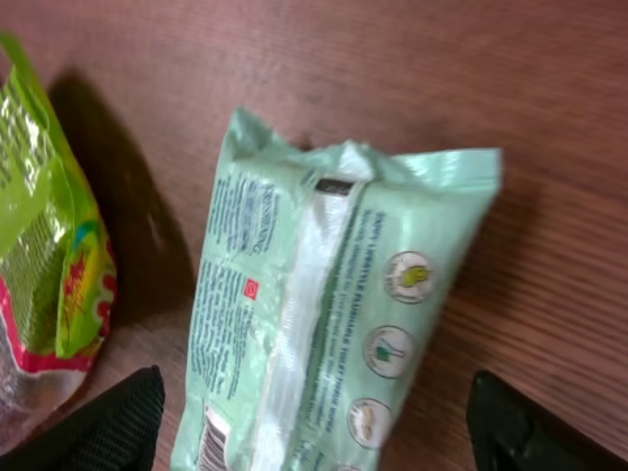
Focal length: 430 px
Judging by eye, pixel (x=544, y=68) is 4.7 in from the camera.
Looking through the camera, pixel (x=428, y=251) is about 3.7 in away.
Between pixel (x=563, y=391) and pixel (x=504, y=435), the greater distance from the camera belongs to pixel (x=563, y=391).
Pixel (x=9, y=97) has a depth from the camera of 7.2 in.
Pixel (x=26, y=376) sits deeper in the scene than pixel (x=424, y=54), by 1.5 in.
Taking depth into account, pixel (x=9, y=97) and pixel (x=424, y=54) are 6.9 in apart.
From pixel (x=544, y=68) to pixel (x=428, y=251) it is 2.7 in.
